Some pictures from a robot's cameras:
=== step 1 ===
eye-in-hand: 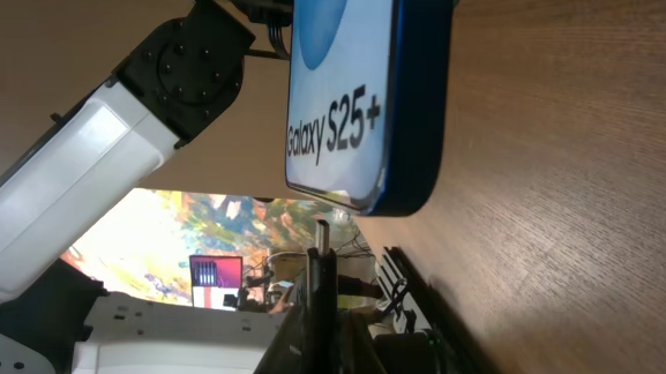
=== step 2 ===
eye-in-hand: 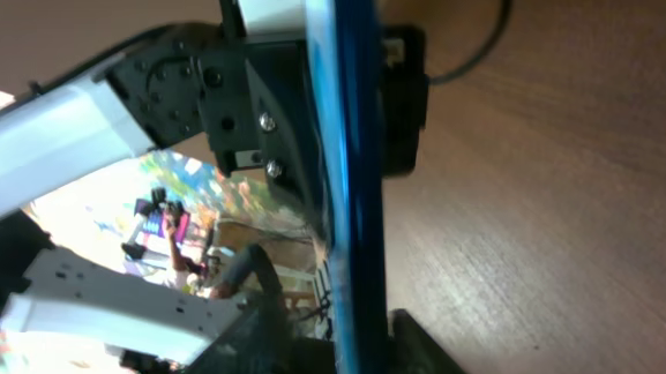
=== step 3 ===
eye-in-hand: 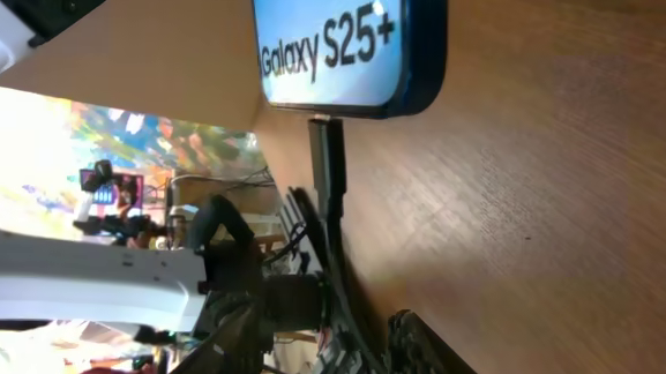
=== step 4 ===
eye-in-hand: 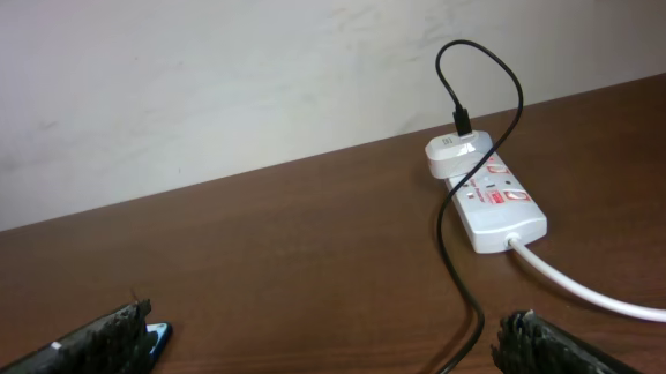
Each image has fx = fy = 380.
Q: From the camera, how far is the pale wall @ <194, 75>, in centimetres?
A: 58.4cm
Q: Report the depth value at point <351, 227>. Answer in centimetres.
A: 43.2cm
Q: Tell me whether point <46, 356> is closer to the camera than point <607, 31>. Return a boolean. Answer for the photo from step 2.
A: false
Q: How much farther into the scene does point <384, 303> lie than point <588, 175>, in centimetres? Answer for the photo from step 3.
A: 15.9cm
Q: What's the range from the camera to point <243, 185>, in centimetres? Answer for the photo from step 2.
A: 255.8cm
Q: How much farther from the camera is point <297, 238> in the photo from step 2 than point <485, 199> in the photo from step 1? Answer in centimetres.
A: 216.3cm
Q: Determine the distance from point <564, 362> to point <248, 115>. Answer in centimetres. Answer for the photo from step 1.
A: 69.5cm
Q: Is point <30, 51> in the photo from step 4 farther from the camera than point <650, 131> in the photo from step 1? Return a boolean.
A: true
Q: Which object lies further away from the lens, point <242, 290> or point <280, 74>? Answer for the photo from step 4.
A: point <280, 74>
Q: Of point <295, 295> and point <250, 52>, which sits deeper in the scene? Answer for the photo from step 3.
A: point <250, 52>
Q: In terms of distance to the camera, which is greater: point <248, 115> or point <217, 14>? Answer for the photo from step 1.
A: point <248, 115>
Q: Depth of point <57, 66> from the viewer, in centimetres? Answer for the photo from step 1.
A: 72.7cm
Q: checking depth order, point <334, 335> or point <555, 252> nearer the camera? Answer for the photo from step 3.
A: point <555, 252>
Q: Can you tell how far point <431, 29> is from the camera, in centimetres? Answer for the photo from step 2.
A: 55.7cm
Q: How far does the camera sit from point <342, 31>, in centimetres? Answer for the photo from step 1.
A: 6.5cm
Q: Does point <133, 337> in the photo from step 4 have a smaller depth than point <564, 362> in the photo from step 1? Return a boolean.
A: true
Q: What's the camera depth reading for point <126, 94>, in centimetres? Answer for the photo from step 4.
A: 60.3cm
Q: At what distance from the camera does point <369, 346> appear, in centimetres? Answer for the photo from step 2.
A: 8.2cm
